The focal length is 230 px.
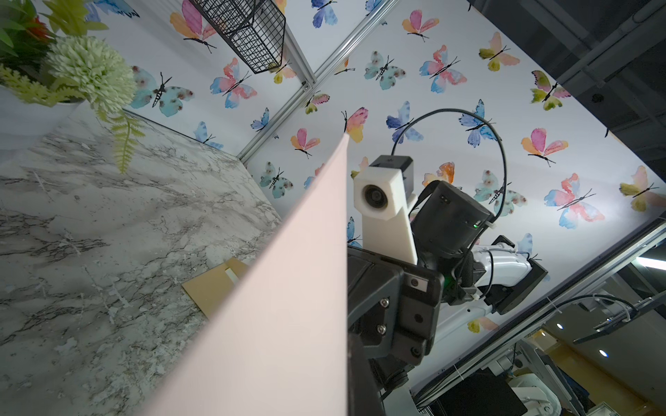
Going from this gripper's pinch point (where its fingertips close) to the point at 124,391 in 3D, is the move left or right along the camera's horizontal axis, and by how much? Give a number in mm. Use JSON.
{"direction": "left", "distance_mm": 207}

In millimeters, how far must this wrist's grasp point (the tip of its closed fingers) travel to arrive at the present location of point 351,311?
46

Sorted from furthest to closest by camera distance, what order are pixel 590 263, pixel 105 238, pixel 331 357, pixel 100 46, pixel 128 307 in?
1. pixel 590 263
2. pixel 105 238
3. pixel 128 307
4. pixel 100 46
5. pixel 331 357

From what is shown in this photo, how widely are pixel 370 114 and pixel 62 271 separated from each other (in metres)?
0.808

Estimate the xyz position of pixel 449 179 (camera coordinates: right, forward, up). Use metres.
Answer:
(0.367, 0.760, 0.099)

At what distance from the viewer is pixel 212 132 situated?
0.753m

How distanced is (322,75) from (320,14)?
0.179m

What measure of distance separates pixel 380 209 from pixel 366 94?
0.782 meters

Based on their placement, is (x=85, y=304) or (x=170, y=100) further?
(x=170, y=100)

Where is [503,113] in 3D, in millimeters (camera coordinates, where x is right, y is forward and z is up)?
(514, 717, 284)

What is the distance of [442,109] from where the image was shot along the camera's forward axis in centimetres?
76.3

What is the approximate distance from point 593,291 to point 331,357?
92.0cm

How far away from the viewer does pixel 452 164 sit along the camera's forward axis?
2.483ft

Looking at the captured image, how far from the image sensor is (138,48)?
48.0 cm

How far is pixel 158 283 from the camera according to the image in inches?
12.69

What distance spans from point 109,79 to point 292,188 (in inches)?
26.29

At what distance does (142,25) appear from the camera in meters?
0.456

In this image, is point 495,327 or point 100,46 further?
point 495,327

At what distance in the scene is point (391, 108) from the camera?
80.7cm

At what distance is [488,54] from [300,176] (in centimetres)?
71.6

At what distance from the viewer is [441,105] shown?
766 mm

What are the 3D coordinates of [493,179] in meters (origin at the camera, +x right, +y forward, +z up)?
(0.489, 0.726, 0.097)

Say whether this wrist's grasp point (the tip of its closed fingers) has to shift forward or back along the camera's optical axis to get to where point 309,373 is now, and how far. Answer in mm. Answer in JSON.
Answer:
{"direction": "back", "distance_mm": 29}

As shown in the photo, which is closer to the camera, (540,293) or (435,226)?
(435,226)

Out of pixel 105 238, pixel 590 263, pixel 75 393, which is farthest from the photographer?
pixel 590 263

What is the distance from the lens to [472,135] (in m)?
0.741

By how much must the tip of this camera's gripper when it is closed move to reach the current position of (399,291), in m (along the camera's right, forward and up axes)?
(0.045, 0.072, -0.002)
